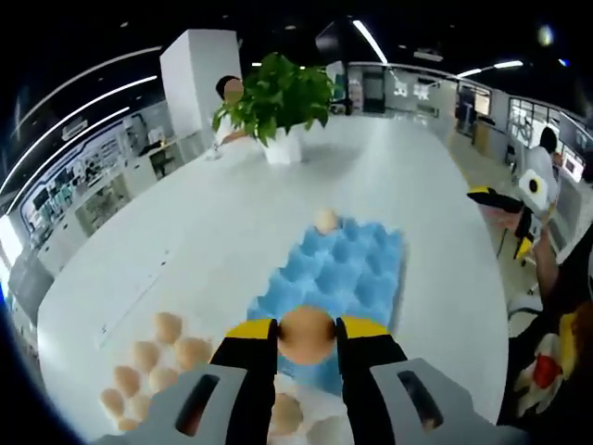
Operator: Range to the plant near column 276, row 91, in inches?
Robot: 16
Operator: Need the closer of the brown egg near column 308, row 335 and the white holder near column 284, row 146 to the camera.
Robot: brown egg
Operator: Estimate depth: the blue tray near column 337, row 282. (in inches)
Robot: 9
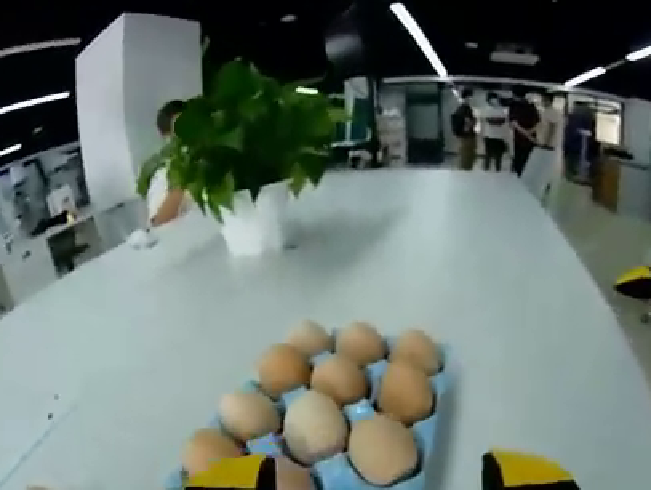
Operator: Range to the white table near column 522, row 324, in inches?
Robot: 13
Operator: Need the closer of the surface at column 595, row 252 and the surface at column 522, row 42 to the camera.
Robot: surface at column 595, row 252
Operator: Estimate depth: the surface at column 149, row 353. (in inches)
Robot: 14
